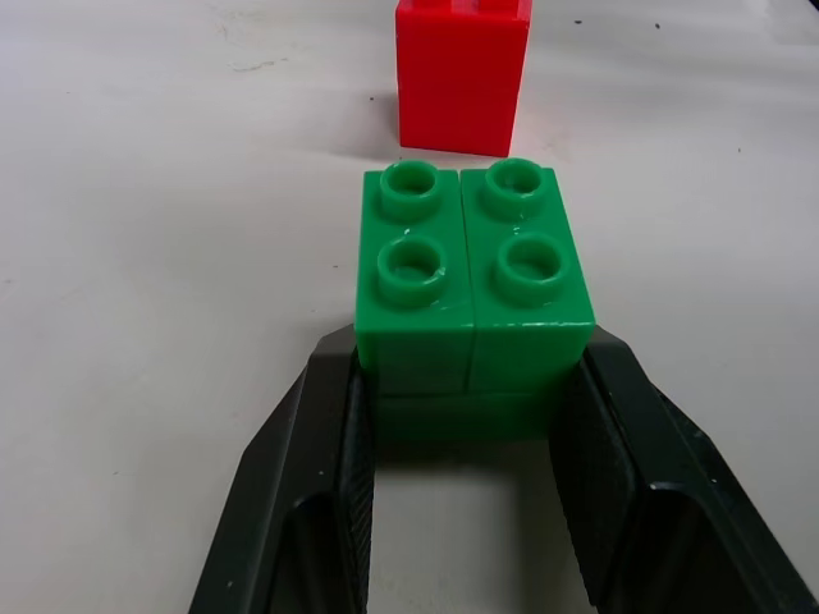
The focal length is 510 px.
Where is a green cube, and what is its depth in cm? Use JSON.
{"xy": [413, 301], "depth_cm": 7.0}
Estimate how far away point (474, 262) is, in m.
0.08
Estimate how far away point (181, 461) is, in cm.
8.9
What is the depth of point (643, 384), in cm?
7.1
